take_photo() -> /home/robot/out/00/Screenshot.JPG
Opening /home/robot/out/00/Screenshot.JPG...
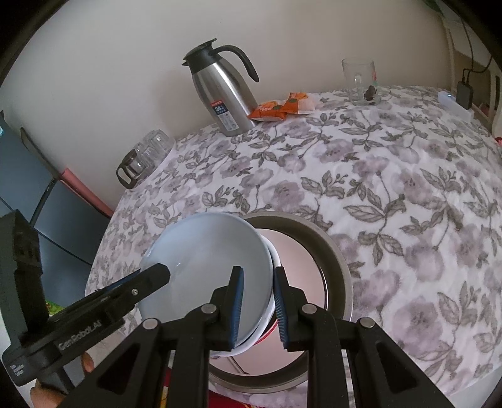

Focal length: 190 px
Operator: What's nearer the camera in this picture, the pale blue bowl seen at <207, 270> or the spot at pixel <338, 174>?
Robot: pale blue bowl seen at <207, 270>
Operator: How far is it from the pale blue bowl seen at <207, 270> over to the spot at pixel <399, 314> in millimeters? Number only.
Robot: 212
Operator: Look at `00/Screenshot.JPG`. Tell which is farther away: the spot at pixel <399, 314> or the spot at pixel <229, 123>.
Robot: spot at pixel <229, 123>
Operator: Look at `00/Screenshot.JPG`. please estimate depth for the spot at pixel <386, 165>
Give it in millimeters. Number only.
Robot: 253
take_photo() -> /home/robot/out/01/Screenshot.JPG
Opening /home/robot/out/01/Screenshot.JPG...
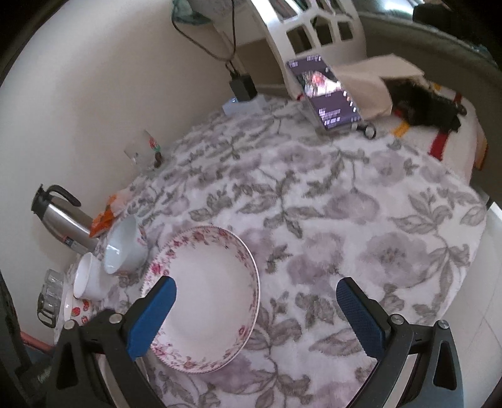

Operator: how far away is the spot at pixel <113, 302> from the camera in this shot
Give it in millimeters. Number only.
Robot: 283
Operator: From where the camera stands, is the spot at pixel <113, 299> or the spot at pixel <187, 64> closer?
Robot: spot at pixel <113, 299>
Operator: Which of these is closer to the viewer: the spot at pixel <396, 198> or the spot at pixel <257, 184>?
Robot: spot at pixel <396, 198>
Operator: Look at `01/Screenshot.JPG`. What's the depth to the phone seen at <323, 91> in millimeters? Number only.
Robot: 253
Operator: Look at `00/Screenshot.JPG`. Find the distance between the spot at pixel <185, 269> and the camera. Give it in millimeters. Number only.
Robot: 160
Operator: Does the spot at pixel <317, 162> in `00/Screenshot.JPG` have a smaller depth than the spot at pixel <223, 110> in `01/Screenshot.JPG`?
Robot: yes
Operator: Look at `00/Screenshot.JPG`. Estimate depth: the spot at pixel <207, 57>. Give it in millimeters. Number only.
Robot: 330
